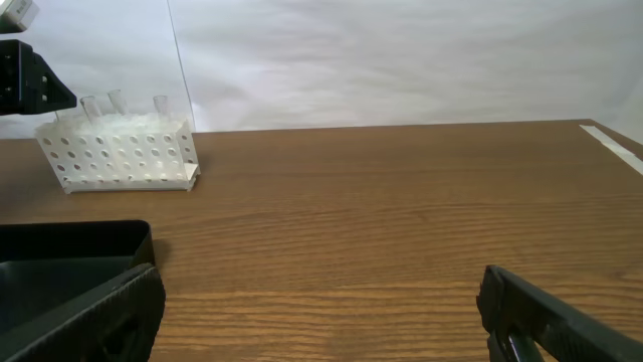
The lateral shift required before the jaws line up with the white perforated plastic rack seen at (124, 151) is 0.277 meters to the left.
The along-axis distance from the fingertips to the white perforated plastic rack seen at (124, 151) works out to 0.294 meters.
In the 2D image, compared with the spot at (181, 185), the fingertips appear lower.
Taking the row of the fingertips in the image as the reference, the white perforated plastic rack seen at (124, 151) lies above it.
